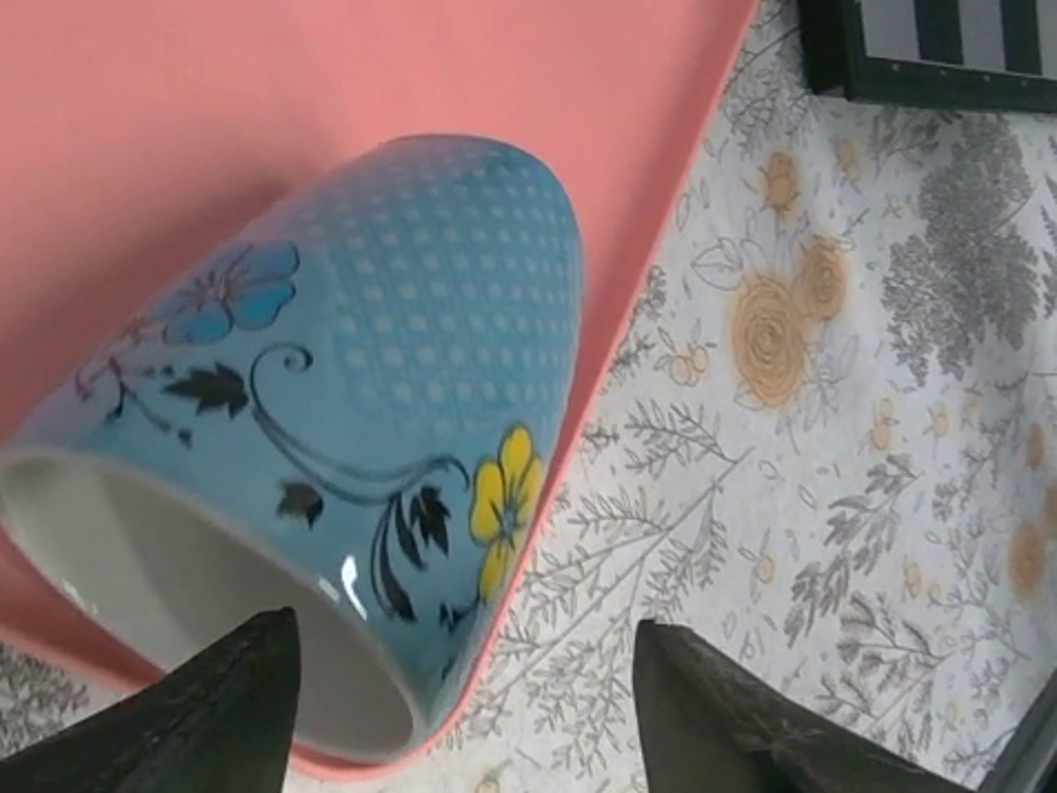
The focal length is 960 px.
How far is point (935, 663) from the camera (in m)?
0.400
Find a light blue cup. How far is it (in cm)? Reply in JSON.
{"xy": [345, 383], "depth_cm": 13.5}
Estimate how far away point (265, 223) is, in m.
0.157
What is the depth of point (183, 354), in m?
0.134
